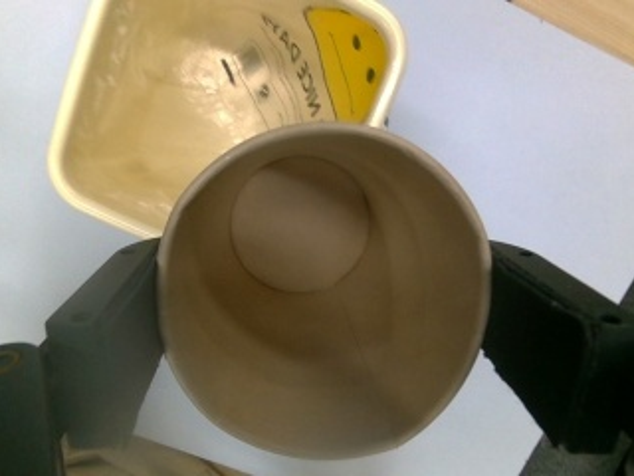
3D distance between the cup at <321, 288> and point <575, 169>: 13.5 inches
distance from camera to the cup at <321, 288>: 6.6 inches
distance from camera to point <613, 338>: 2.6 inches
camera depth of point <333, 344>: 5.0 inches
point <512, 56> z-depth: 14.9 inches
